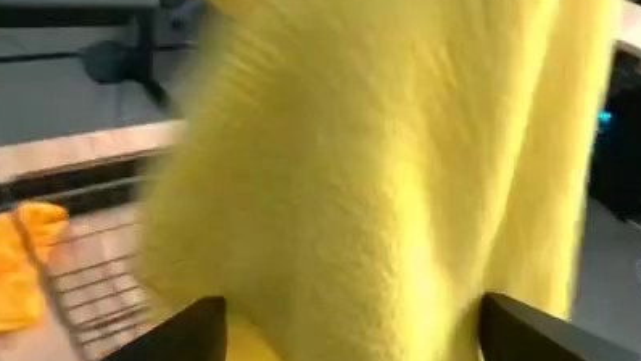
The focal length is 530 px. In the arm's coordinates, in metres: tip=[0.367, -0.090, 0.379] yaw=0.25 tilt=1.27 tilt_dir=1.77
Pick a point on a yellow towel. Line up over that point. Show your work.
Yellow towel: at (368, 195)
Going straight down, the gripper lands at: (360, 318)
Error right in the image ≈ -0.006 m
Error up in the image ≈ 0.002 m
Image right, in the arm's axes = (cos(yaw), sin(yaw)) = (cos(0.25), sin(0.25)) = (0.969, 0.247)
Image up, in the arm's axes = (-sin(yaw), cos(yaw)) = (-0.247, 0.969)
Move = error right × image right + error up × image up = -0.006 × (0.969, 0.247) + 0.002 × (-0.247, 0.969) = (-0.006, 0.000) m
Goal = tip + move = (0.367, -0.090) + (-0.006, 0.000) = (0.361, -0.090) m
Length of the move = √((-0.006)² + 0.000²) = 0.006 m
Already lined up (within 0.02 m)? 0.006 < 0.02, so yes
